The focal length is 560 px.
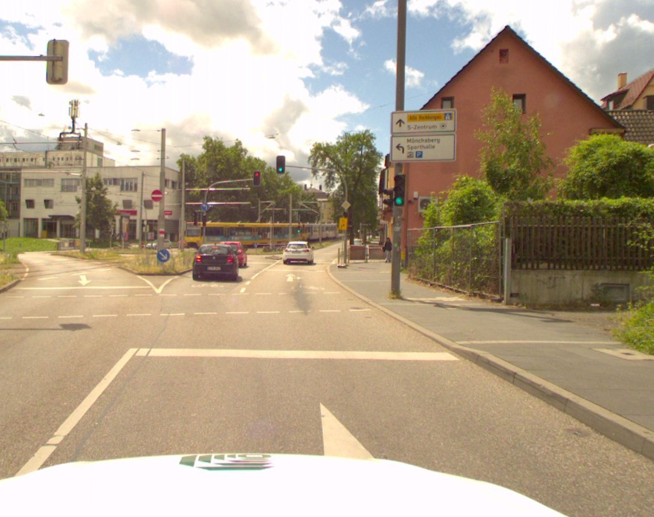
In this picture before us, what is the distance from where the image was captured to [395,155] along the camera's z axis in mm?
15173

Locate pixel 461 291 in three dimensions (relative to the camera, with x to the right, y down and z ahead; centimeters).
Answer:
(362, 92, 1717)

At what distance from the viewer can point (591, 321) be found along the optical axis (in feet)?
38.0

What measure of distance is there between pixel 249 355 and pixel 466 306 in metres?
7.24

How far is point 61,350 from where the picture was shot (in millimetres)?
7380

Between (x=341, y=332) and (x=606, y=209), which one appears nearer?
(x=341, y=332)

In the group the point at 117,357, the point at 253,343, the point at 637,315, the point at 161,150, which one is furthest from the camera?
the point at 161,150

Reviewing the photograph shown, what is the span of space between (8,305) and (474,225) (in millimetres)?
13517

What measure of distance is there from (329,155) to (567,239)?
47.3 metres

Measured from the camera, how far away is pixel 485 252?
15822 millimetres

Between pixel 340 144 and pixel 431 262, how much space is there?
42.7m

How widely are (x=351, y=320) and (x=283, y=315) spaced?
135cm

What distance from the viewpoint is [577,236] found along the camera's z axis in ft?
48.3

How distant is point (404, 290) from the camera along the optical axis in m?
17.9

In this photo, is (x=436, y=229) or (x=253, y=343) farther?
(x=436, y=229)

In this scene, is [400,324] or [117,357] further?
[400,324]

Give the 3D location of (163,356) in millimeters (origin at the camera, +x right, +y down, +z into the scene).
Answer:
(-2190, 1285, 7179)

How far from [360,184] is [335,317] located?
172 ft

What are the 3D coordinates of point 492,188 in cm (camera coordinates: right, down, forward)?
(553, -248, 2124)

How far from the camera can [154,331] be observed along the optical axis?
911 centimetres

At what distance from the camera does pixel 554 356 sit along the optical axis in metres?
7.74

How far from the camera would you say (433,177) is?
27634 millimetres

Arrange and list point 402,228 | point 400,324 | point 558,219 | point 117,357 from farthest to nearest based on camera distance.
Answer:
point 402,228 > point 558,219 > point 400,324 > point 117,357
